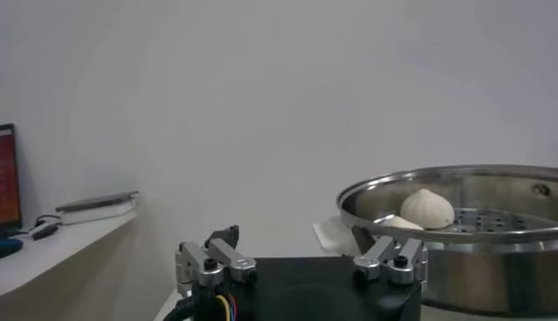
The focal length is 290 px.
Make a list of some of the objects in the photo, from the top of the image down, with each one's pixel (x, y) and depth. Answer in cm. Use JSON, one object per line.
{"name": "dark gray flat device", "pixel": [116, 199], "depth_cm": 60.9}
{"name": "white steamed bun", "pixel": [424, 208], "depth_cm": 42.6}
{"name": "computer monitor", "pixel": [10, 218], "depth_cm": 62.9}
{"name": "white steamed bun", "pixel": [396, 221], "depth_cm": 36.8}
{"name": "stainless steel steamer pot", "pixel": [499, 256], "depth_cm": 22.3}

